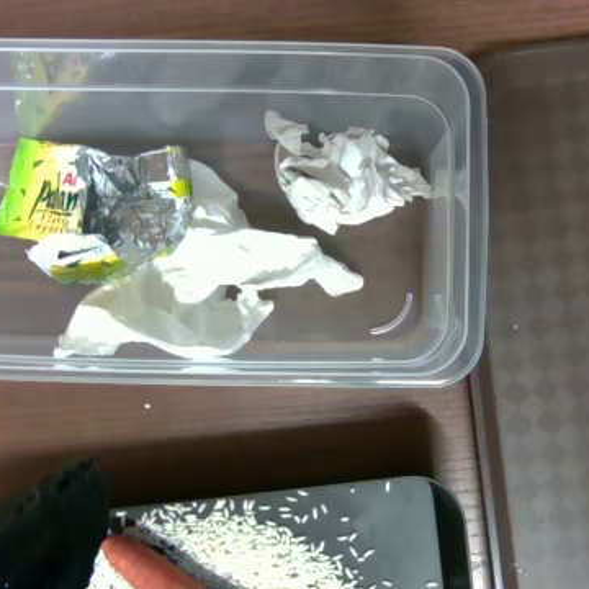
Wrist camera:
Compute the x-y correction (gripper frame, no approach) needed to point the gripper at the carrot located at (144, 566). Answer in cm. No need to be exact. The in-plane displacement from the gripper axis to the carrot located at (144, 566) amounts to 11 centimeters to the left and 18 centimeters down.
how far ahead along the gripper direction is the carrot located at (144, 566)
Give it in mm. Close to 117 millimeters.
